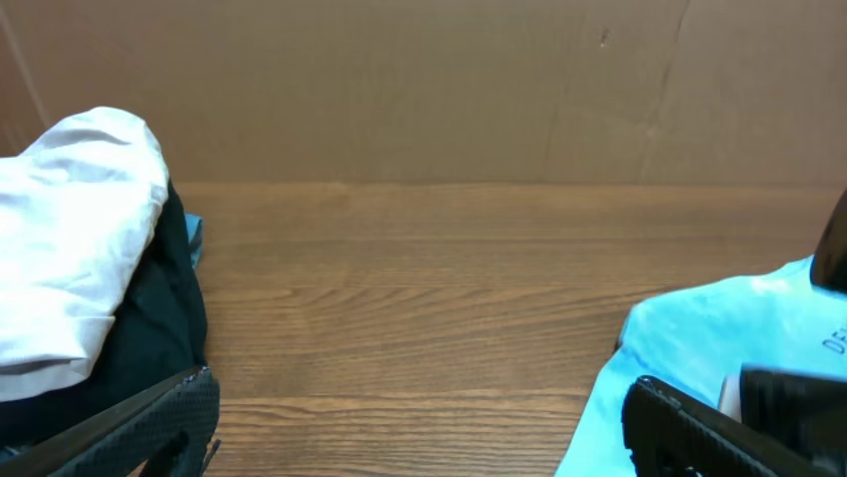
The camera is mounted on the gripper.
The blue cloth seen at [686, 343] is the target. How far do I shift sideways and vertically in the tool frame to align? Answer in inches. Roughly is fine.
8 in right, 6 in down

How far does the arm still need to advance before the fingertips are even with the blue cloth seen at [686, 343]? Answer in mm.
~191 mm

